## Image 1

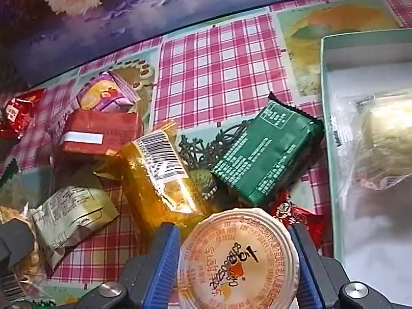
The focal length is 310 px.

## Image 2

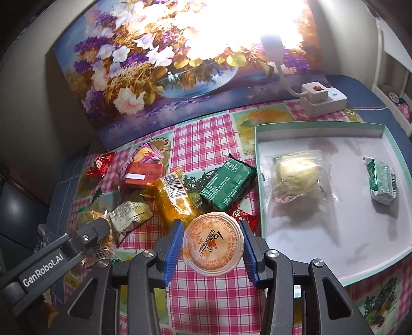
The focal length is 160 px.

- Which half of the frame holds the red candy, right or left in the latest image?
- Left.
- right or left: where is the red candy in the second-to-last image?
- Left.
